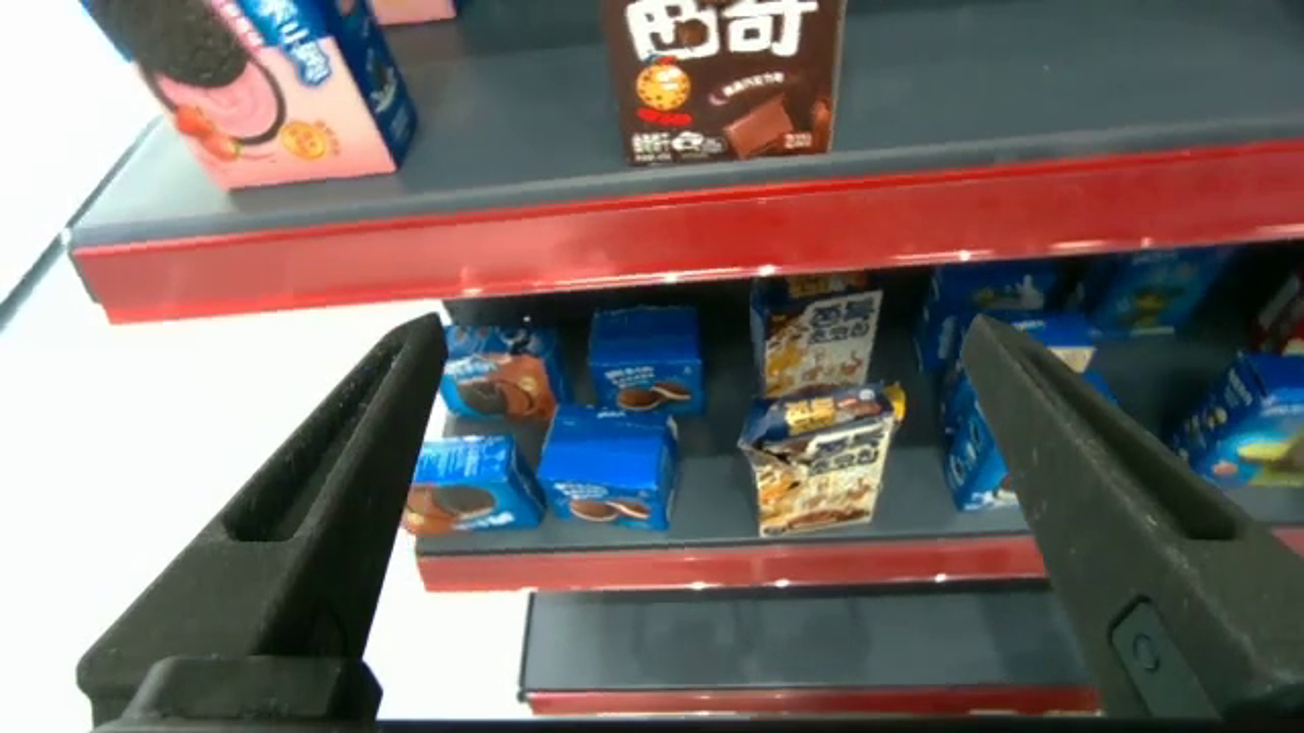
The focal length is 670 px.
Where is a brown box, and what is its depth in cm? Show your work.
Position in the image: (726, 76)
Edges: (614, 83), (836, 83)
Size in pixels = 836 - 614 = 222 px
Real size ≈ 7.5 cm
Depth = focal length × real size / size in pixels = 670 × 7.5 / 222 = 22.6 cm
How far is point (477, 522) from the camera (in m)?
0.586
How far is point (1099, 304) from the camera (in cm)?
60.6
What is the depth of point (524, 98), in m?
0.317
